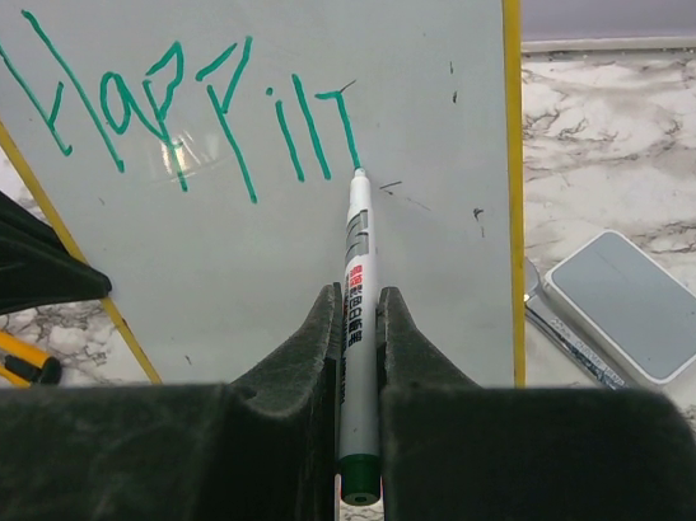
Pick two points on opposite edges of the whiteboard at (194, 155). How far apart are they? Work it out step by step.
True span ≈ 20.1 cm
Edges: (10, 155), (507, 155)
Apparent span = 507 − 10 = 497 px
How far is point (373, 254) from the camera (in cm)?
15.9
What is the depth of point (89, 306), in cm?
43.5
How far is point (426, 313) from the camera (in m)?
0.237
